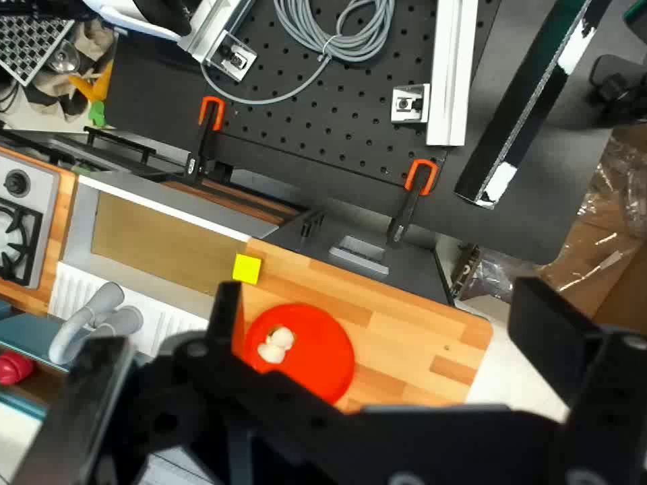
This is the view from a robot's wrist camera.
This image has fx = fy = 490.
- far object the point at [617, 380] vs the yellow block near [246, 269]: yellow block near [246, 269]
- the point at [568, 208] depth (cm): 56.9
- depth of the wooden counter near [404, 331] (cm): 76.8
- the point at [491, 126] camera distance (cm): 56.4
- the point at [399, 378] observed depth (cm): 78.2
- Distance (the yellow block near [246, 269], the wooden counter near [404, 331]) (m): 0.264
